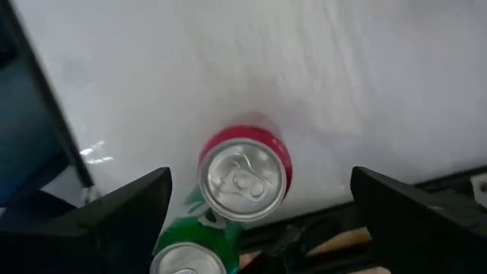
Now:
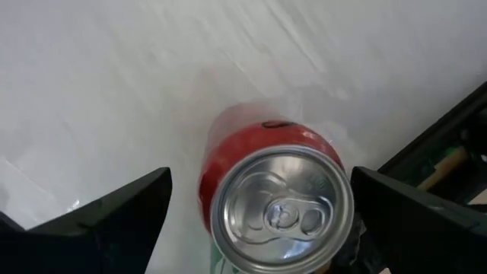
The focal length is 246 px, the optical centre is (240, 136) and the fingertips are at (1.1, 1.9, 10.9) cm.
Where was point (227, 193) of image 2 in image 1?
[216, 156]
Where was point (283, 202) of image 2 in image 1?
[244, 172]
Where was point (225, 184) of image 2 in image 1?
[216, 150]
